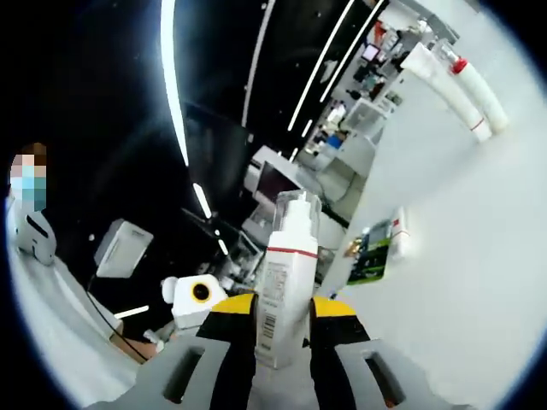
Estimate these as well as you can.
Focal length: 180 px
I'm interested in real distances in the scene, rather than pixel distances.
The estimated distance from pixel (140, 241) to pixel (385, 308) is 292.7 centimeters.
Checking pixel (140, 241) against pixel (344, 329), the one with less depth is pixel (344, 329).
Measured in 3D, the distance from pixel (344, 329) to pixel (336, 67) is 567.2 centimeters.
The estimated distance from pixel (285, 360) to pixel (408, 132) is 70.2 centimeters.
The depth of pixel (326, 123) is 469.1 centimeters.
The camera is separated from pixel (285, 360) by 8.7 centimeters.
Looking through the camera, pixel (408, 132) is about 48.6 centimeters away.
The range from the camera to pixel (336, 67) is 366.9 centimeters.
